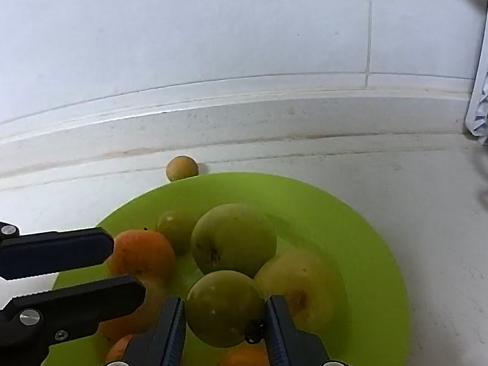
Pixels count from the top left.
Query: To pick up the round green fruit at pixel (225, 309), how wide is it across?
Result: approx. 2.4 cm
Query: depth from camera for the lime-green plate
Result: approx. 18.6 cm
Query: Say how far the round green fruit at pixel (225, 309) is from the lime-green plate at pixel (375, 276).
Result: approx. 11.9 cm
Query: depth check: the small tan fruit at pixel (182, 168) vs the round green fruit at pixel (225, 309), which is farther
Result: the small tan fruit
